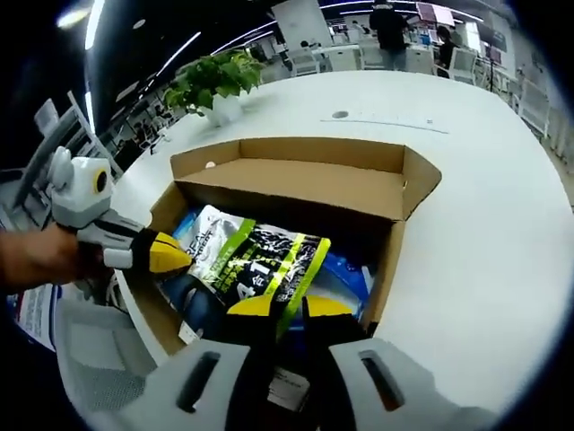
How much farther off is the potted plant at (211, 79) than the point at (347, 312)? 39.3 cm.
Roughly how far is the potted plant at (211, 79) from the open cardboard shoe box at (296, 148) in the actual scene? 46.6 cm.
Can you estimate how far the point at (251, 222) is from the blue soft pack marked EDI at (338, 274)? 9.4 cm.
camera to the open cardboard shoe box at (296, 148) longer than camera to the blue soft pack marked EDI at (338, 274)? Yes.
